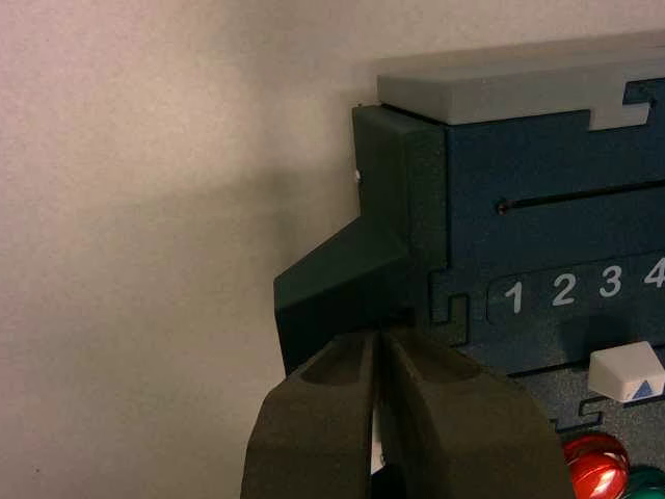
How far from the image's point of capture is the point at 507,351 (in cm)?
13.0

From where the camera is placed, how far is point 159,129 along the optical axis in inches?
5.47

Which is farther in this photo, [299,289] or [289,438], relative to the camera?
[299,289]

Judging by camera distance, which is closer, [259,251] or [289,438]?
[289,438]

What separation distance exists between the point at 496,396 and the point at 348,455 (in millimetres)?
29

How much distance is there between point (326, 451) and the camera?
70mm

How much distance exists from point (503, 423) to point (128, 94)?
13.1cm

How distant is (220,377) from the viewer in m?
0.173

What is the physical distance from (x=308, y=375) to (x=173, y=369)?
98mm

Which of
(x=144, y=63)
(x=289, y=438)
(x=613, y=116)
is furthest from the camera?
(x=144, y=63)

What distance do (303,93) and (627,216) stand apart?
0.325 ft

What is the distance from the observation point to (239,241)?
154 mm

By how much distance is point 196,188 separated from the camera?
0.480 ft

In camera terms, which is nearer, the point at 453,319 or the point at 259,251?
the point at 453,319

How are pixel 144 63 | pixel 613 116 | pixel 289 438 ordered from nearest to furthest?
pixel 289 438 → pixel 613 116 → pixel 144 63

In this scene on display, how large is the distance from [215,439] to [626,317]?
0.512 feet

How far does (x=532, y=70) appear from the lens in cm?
10.3

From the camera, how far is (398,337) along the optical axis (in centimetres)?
11.3

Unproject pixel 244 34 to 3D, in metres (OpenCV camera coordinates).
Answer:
(-0.026, -0.063, 0.133)

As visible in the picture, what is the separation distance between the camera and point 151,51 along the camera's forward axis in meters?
0.131

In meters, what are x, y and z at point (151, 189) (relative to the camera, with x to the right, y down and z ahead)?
(-0.057, -0.019, 0.145)

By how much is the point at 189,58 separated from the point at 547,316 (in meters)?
0.128

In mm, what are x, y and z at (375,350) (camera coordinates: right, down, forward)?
(11, 25, 112)
